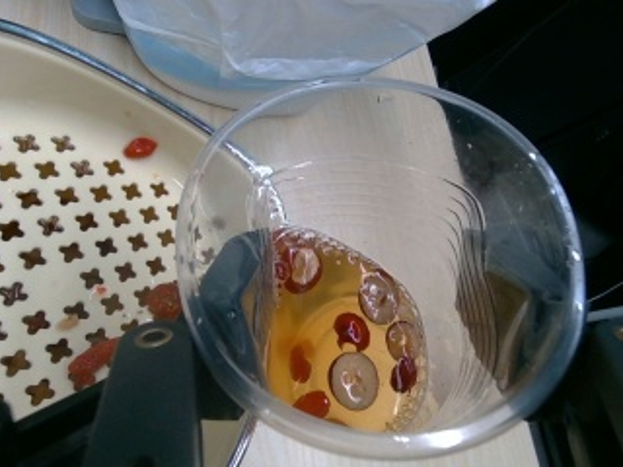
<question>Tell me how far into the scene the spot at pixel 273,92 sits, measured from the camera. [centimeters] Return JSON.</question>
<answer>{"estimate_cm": 30.2}</answer>
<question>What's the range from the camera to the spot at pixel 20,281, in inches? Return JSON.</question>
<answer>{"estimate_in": 5.3}</answer>
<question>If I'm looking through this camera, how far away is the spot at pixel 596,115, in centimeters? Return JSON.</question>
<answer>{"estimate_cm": 142.7}</answer>
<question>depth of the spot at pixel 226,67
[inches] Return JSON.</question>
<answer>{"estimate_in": 10.6}</answer>
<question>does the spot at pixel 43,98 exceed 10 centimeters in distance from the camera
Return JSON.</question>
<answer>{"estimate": true}</answer>
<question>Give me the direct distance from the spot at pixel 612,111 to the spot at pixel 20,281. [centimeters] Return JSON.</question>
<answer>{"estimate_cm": 175.6}</answer>
